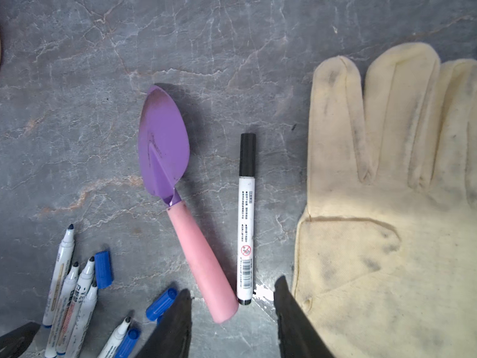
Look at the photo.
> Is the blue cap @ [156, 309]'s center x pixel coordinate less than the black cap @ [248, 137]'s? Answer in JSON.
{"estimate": "yes"}
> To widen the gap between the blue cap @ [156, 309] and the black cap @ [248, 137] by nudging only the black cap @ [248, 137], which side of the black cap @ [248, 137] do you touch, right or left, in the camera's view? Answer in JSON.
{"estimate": "left"}
